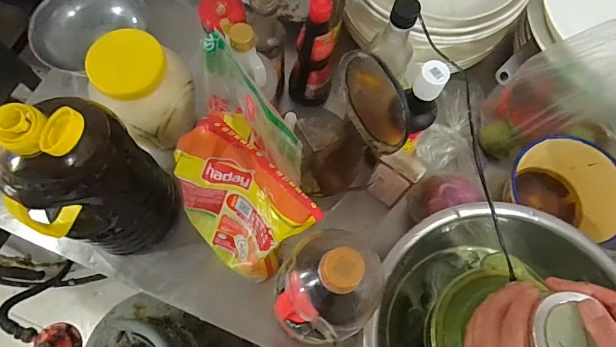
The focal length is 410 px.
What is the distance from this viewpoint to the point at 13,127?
0.305m

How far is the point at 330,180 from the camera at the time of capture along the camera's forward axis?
0.589 meters

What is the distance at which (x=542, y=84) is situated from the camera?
592mm

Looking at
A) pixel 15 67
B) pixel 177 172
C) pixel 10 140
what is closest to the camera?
pixel 10 140

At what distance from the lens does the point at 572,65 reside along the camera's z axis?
0.557 meters

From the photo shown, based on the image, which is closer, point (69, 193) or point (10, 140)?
point (10, 140)

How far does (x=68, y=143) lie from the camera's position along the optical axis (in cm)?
30.9

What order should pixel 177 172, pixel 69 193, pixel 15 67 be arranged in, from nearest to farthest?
1. pixel 69 193
2. pixel 177 172
3. pixel 15 67

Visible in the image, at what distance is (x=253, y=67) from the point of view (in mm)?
469

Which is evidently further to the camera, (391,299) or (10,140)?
(391,299)

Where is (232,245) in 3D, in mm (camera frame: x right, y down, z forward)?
(-96, 92, 521)

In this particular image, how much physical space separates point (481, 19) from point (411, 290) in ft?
1.271

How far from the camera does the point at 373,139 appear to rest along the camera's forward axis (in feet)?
1.799

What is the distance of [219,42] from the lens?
1.464 feet

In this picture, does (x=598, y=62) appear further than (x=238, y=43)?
Yes

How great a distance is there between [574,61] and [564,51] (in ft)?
0.060

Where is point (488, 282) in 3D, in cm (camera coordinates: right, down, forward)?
(22.4, 13.5, 50.7)

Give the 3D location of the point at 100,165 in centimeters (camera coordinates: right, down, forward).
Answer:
(-19.0, -0.7, 37.6)

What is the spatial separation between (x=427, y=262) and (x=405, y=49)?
297 mm

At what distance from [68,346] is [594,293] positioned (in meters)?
0.756

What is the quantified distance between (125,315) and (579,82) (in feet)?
2.862

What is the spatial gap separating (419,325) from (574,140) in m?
0.351

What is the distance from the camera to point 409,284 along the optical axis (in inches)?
22.76
